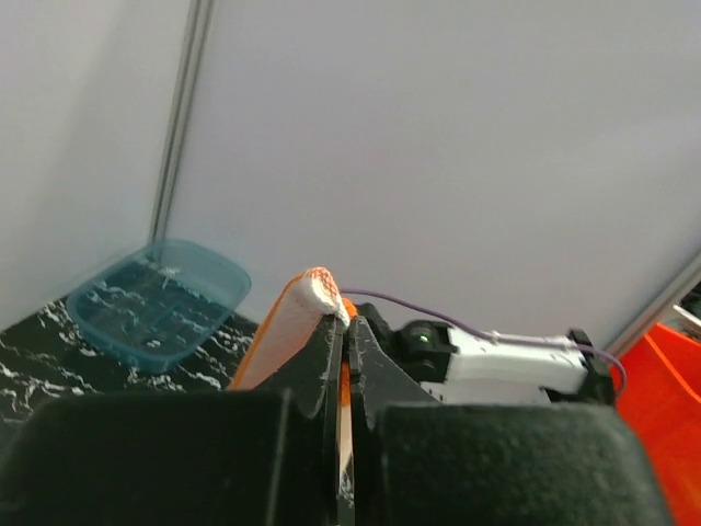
<question>Does the spot at pixel <543, 352> appear deeper in the image than the spot at pixel <118, 76>? True or false?</question>
<answer>false</answer>
<question>Does the spot at pixel <27, 35> appear deeper in the image than the spot at pixel <474, 24>? True or false?</question>
<answer>false</answer>
<question>What's the straight distance from the spot at pixel <27, 35> over to the spot at pixel <474, 24>? Use m.</question>
<answer>About 0.64 m.</answer>
<question>Camera-to-spot at pixel <360, 105> range? Use m.</question>
<answer>0.80 m or so.</answer>
